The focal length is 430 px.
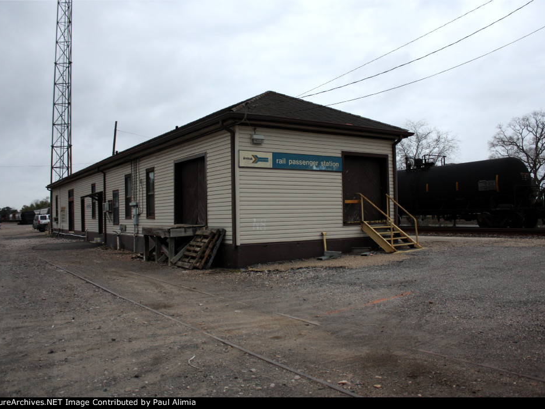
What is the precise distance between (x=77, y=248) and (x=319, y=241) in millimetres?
12952

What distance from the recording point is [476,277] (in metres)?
8.15

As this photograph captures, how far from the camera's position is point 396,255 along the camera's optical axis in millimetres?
11892

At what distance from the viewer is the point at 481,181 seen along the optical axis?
20.6m

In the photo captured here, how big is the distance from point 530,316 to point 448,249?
696cm

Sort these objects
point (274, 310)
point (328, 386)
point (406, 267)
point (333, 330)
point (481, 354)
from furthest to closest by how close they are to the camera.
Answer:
point (406, 267) > point (274, 310) > point (333, 330) > point (481, 354) > point (328, 386)

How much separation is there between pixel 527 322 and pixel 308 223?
731cm

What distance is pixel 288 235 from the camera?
11.8 meters

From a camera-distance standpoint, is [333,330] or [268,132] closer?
[333,330]

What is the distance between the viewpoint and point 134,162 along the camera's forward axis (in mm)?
17535

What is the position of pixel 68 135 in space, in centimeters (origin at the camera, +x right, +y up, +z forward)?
(-2023, 683, 4228)

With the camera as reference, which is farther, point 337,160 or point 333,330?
point 337,160

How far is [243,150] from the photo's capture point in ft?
36.4

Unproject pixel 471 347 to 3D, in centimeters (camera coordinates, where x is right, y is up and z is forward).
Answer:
(216, -155, 465)

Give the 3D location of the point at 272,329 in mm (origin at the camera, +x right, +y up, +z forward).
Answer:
(-1, -1657, 5680)

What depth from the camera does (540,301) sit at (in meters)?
6.22

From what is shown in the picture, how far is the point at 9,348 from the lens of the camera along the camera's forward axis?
16.2 ft

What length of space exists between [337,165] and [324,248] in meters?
2.57

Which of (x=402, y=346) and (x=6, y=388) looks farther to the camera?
(x=402, y=346)

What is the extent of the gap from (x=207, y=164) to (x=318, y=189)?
330 centimetres

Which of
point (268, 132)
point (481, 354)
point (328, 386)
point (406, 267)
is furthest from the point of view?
point (268, 132)

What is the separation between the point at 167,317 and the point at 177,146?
870 centimetres

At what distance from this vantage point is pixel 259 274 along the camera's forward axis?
33.1ft
